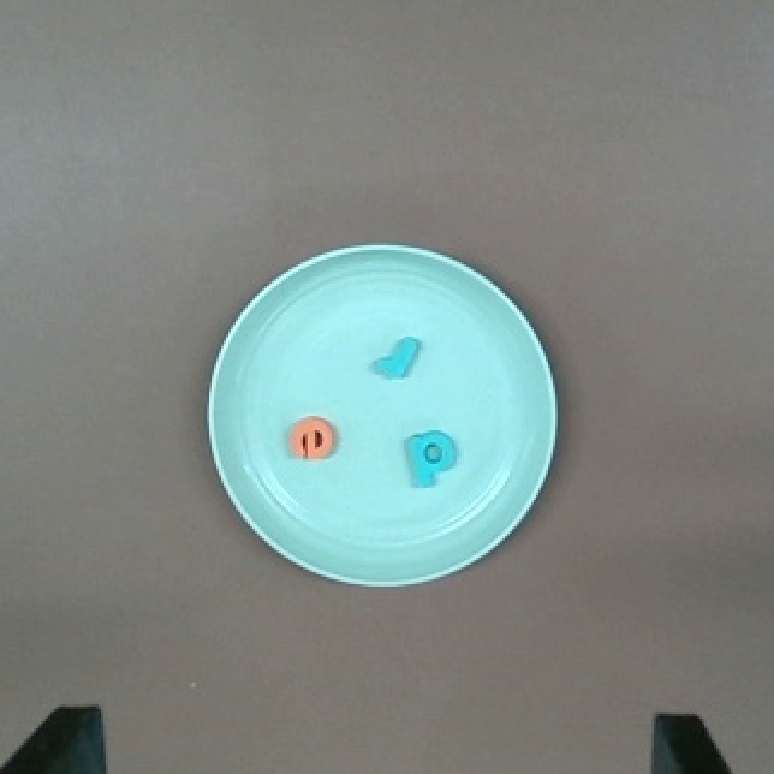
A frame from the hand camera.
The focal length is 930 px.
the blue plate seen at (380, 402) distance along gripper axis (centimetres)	39.2
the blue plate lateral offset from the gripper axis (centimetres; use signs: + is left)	+2.5
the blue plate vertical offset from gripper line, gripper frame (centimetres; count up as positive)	+1.0
